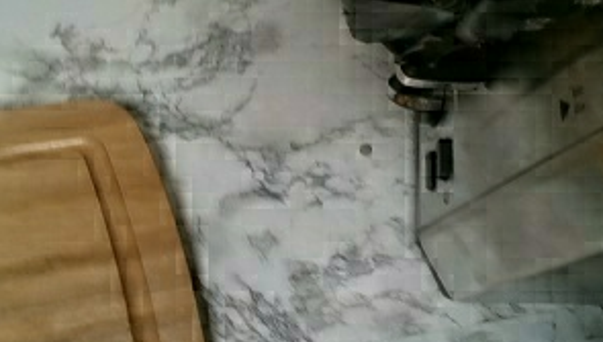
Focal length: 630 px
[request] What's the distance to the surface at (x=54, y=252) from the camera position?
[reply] 0.249m
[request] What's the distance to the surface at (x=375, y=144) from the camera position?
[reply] 0.295m
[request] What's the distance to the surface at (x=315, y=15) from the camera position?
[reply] 0.310m
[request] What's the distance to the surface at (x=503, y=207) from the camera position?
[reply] 0.181m
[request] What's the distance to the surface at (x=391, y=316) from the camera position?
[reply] 0.274m
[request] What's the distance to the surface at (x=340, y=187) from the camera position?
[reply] 0.287m
